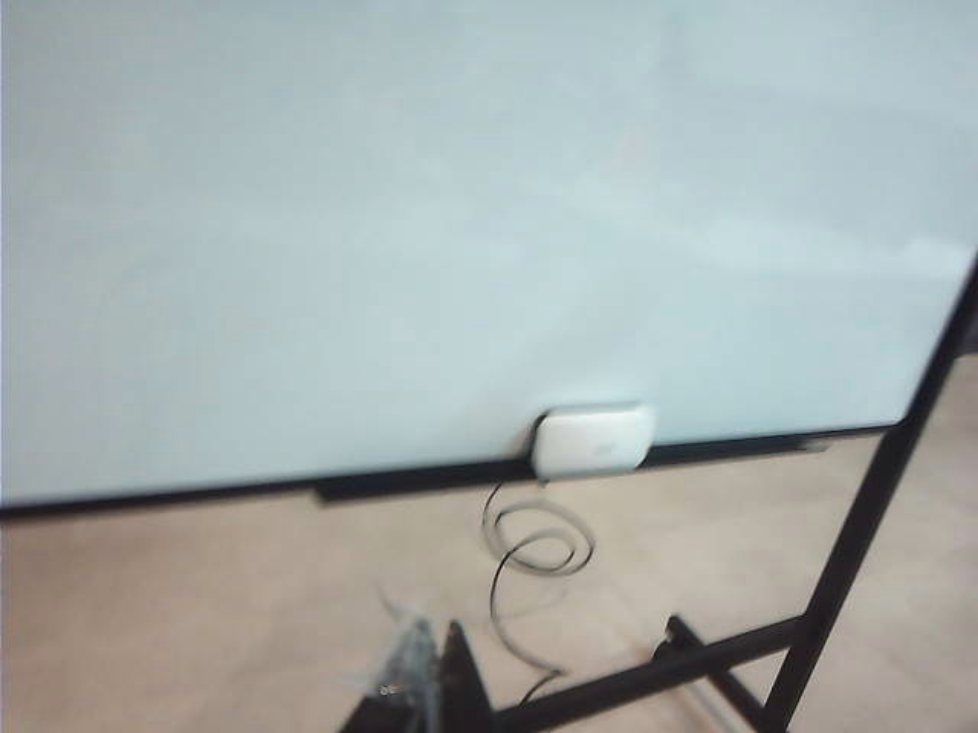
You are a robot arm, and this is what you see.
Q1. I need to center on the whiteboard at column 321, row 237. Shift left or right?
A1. left

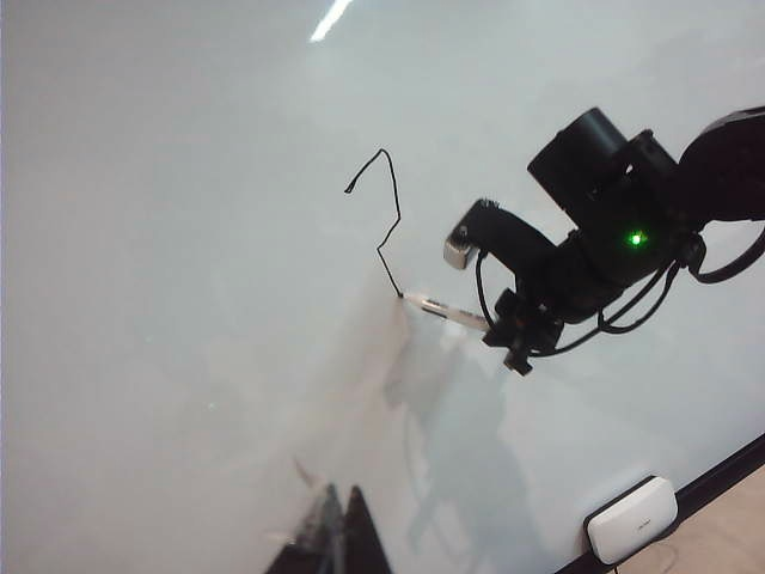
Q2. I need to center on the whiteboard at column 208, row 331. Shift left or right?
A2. left

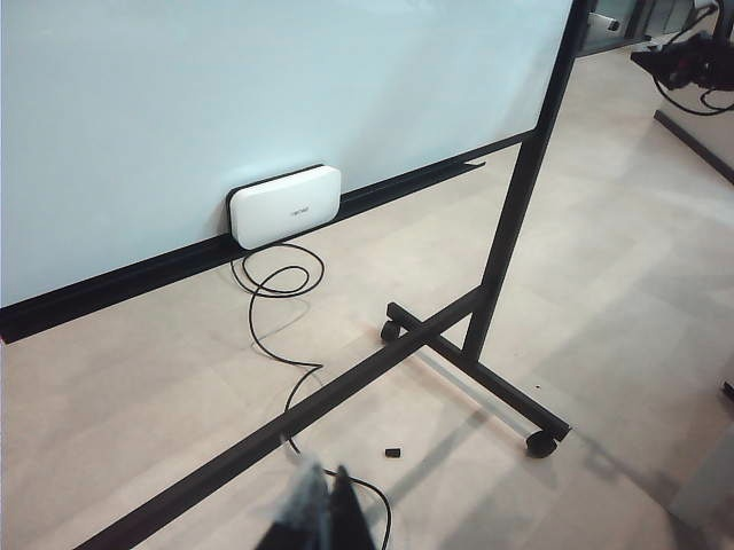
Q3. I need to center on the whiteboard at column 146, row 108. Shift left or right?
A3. left

